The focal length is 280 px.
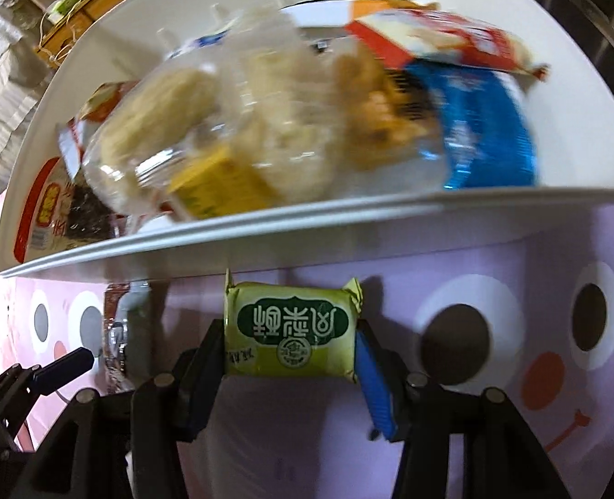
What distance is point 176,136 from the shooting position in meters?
0.094

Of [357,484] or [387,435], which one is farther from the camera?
[357,484]

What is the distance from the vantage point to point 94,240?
138 mm

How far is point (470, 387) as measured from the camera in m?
0.105

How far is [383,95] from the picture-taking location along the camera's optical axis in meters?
0.094

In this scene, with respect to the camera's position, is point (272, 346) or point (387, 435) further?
point (272, 346)

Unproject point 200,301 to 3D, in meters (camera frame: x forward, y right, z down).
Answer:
(0.141, -0.057, 0.028)

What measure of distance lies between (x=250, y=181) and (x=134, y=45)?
0.794 ft

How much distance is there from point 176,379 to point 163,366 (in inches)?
3.38

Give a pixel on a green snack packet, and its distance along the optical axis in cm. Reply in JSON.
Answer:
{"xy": [292, 336], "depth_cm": 10.3}

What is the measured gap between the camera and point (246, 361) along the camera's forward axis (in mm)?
99

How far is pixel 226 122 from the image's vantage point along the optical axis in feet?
0.311

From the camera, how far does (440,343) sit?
0.371 ft

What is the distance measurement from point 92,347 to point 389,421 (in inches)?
8.16

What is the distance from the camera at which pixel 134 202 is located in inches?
3.61

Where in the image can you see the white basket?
(334,224)

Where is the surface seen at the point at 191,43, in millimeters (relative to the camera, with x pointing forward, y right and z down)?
(133, -72, -135)

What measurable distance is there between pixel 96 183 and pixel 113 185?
17mm
